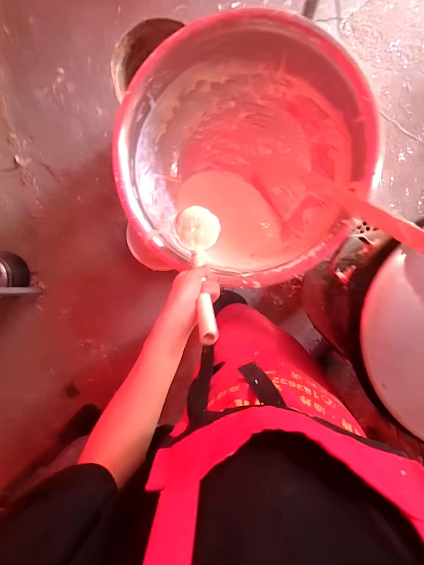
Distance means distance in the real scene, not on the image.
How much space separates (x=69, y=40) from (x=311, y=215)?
139.1 cm

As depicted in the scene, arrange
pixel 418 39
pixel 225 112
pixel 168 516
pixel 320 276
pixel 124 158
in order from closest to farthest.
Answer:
pixel 168 516 < pixel 124 158 < pixel 225 112 < pixel 320 276 < pixel 418 39

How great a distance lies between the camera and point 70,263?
53.65 inches

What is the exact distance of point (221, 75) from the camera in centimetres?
62.4

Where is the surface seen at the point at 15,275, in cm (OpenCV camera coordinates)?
(-86.2, -4.1, 128.0)

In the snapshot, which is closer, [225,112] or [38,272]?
[225,112]

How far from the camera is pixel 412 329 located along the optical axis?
0.443 m

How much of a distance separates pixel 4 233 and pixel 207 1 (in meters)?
1.404

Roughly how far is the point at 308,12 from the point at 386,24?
2.607ft

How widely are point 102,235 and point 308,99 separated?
1.050 meters

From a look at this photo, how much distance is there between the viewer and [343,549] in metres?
0.194

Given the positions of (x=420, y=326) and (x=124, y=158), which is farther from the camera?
(x=124, y=158)

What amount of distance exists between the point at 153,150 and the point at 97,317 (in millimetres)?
931

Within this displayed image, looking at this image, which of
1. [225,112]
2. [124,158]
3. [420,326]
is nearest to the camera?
[420,326]

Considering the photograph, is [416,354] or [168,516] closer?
[168,516]

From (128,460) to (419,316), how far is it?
0.451 meters

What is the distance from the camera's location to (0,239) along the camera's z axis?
53.85 inches

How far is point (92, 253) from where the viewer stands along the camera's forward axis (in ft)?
4.452

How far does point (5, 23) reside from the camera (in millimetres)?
1234

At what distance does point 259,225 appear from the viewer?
0.704 m

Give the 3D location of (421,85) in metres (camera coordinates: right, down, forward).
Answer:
(0.875, -0.832, 1.118)

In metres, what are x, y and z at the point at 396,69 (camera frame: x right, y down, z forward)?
(0.772, -0.902, 1.118)

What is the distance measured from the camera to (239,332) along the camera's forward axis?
64.0 cm
